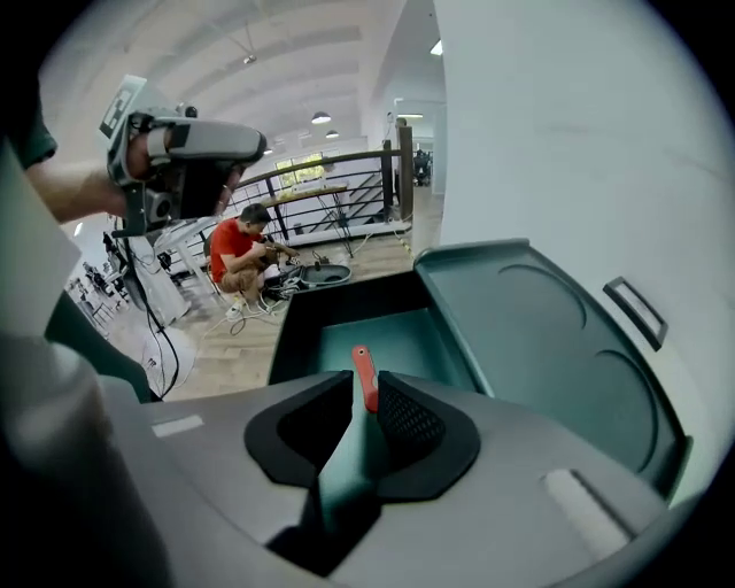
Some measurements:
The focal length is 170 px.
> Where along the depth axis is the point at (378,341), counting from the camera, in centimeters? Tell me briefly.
16.9 cm or so.
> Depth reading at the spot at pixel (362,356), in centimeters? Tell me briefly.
Estimated at 15.7 cm.
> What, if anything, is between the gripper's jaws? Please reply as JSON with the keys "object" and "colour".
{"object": "small slender item with a rounded end", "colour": "red"}
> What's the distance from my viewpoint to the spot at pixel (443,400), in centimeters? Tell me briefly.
I'd say 6.6 cm.
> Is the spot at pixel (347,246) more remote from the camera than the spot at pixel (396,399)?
yep
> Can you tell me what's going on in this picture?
A wide-angle gripper camera looks out over a dark green container in a bright, white-walled indoor space, with another hand-held device at the left and a person in a red shirt crouching by some equipment in the background.
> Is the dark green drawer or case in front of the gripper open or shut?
Open
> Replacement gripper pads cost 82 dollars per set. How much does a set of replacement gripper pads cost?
A set of replacement gripper pads costs 82 dollars.
